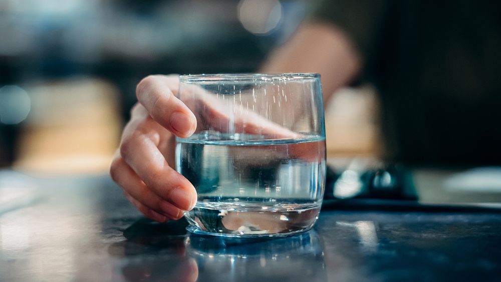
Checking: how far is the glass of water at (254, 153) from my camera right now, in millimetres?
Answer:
435 millimetres.
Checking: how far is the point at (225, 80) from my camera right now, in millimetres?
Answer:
436 millimetres.
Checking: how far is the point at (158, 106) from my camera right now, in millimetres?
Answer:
455 millimetres.
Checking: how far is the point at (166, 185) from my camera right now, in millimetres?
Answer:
452 millimetres.
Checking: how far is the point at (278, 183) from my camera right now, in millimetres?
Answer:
436 millimetres.
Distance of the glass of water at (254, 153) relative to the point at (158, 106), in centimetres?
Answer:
6.3 centimetres.
